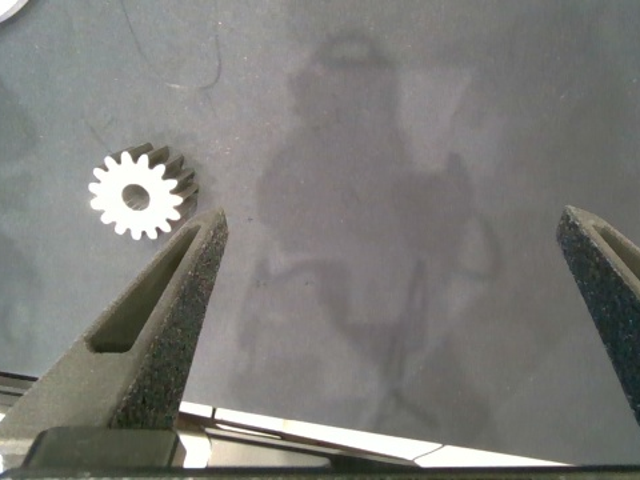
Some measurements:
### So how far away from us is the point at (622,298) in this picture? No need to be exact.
Depth: 0.09 metres.

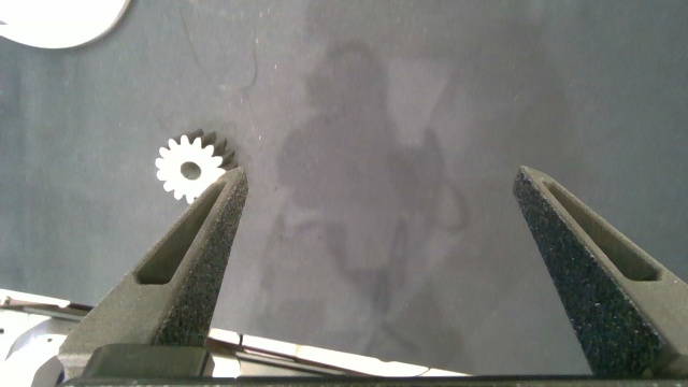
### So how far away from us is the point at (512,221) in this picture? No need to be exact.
Depth: 0.30 metres.

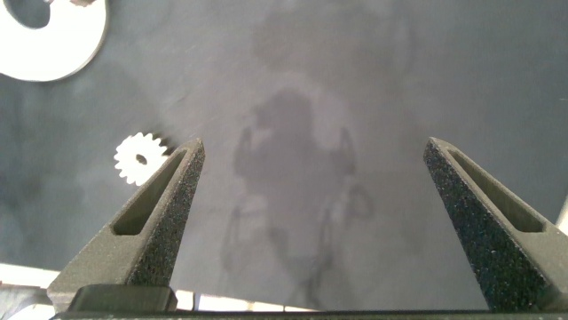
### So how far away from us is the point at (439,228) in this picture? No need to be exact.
Depth: 0.34 metres.

